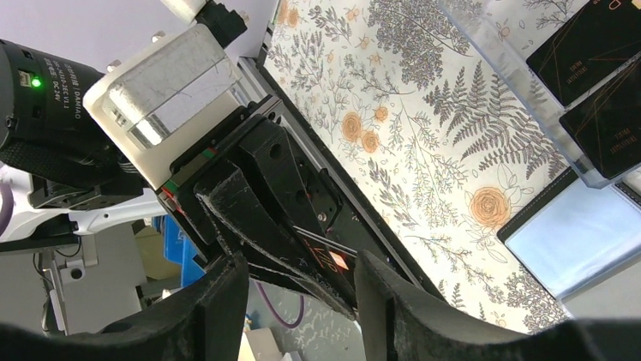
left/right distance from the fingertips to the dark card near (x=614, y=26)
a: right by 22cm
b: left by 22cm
a
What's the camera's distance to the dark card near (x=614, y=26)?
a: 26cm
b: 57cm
a
